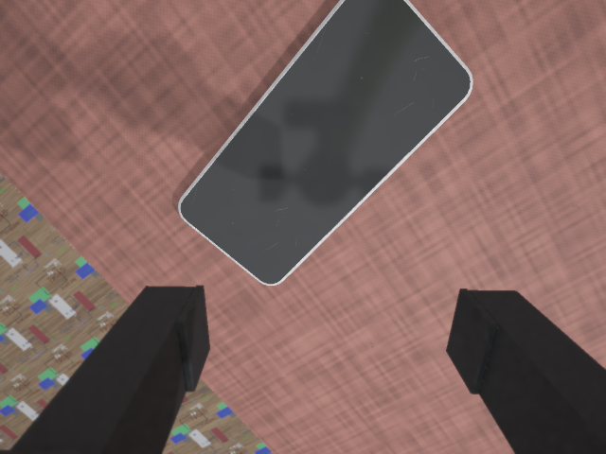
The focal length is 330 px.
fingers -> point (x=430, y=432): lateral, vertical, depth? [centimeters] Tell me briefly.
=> Looks like 8.5 centimeters to the right, 16.6 centimeters down and 8.7 centimeters forward.
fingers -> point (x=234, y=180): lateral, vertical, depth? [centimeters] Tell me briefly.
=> Looks like 4.5 centimeters to the left, 2.0 centimeters up and 9.5 centimeters forward.
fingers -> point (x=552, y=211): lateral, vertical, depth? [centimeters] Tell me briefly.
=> Looks like 13.3 centimeters to the right, 0.2 centimeters up and 9.3 centimeters forward.
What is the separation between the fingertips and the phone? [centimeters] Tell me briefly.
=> Approximately 10.3 centimeters.
